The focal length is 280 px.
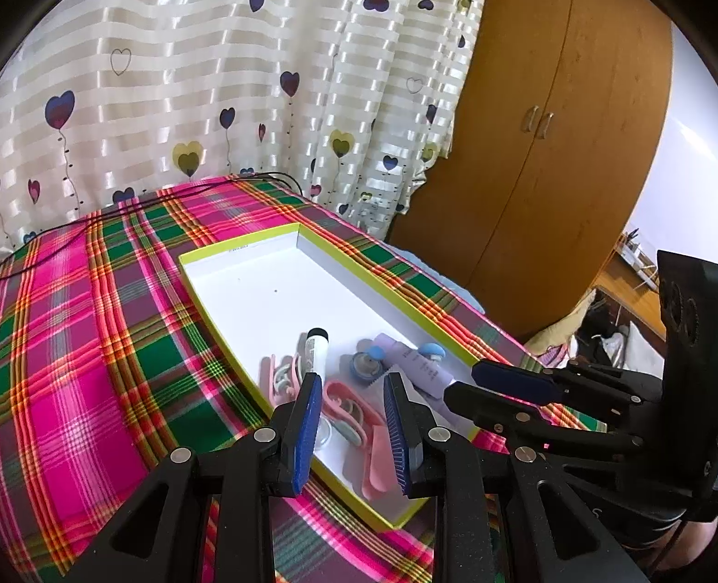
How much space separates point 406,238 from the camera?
3.824 feet

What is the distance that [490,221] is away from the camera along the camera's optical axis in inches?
36.01

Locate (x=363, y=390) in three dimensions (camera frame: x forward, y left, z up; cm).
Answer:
(20.9, -0.3, -7.6)

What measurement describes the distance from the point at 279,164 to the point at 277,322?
0.548 m

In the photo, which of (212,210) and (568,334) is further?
(568,334)

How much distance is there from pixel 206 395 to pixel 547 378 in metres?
0.226

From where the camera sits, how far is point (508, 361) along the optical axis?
27.6 cm

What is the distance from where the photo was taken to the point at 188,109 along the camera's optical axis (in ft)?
1.238

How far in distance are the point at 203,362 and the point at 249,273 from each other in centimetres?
11.6

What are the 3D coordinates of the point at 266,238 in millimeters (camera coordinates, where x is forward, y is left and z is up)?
(306, 104, 61)

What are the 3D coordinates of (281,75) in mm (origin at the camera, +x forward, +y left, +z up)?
(492, 172, 496)

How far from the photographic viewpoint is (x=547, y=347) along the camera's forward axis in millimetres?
802

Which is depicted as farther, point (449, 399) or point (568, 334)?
point (568, 334)

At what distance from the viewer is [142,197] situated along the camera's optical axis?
378 millimetres

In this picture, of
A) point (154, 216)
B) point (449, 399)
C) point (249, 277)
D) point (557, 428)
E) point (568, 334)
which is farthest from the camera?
point (568, 334)

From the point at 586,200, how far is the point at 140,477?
43.23 inches

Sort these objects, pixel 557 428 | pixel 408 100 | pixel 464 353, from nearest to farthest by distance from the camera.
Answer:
pixel 557 428, pixel 464 353, pixel 408 100

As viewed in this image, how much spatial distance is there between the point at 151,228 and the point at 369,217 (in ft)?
2.450

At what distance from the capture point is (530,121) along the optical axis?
2.223ft

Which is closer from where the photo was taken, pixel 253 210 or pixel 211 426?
pixel 211 426

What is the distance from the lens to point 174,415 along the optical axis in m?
0.155

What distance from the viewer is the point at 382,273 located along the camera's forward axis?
34.6cm

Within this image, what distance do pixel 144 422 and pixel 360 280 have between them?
235mm
